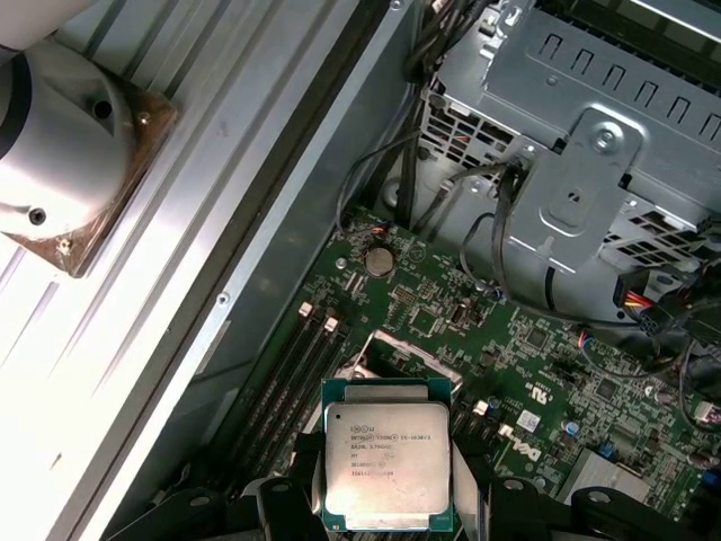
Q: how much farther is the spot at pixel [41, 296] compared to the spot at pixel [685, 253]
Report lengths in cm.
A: roughly 9.0 centimeters
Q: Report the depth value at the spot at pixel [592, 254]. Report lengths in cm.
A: roughly 23.4 centimeters
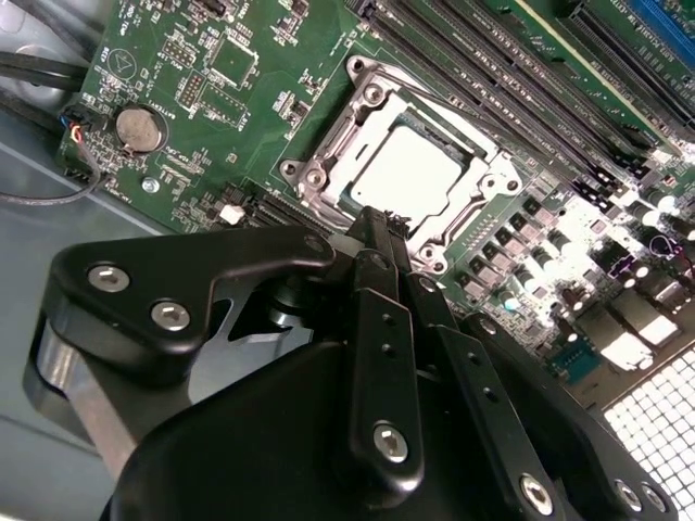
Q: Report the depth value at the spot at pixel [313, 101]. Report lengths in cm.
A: roughly 19.4 centimeters
